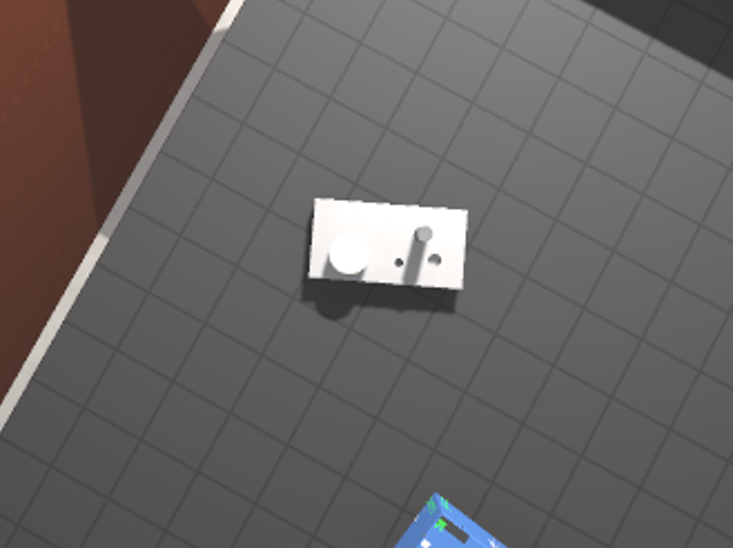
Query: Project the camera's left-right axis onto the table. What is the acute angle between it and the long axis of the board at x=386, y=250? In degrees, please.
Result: around 5 deg
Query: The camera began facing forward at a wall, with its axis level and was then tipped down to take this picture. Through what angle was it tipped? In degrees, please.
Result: around 88 deg
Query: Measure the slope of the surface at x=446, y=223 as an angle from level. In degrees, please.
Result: around 0 deg
